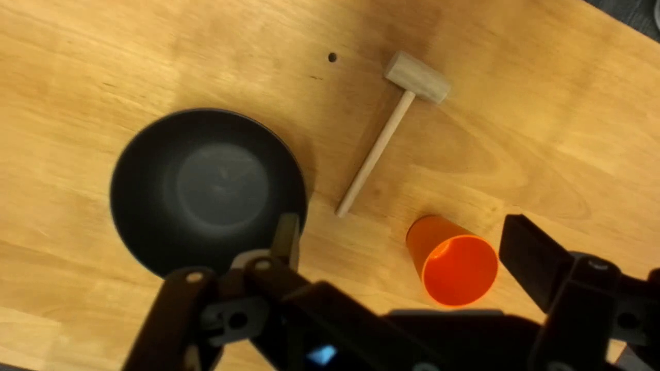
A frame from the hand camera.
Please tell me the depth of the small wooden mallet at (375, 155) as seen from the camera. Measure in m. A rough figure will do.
~0.40 metres
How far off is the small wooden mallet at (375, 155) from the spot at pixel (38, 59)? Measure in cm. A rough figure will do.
~34 centimetres
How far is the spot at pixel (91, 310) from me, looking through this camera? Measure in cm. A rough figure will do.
~43 centimetres
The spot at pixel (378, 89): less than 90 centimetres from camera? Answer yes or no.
Yes
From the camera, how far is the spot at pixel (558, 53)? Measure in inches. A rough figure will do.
~16 inches
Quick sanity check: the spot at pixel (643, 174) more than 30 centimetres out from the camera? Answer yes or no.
Yes
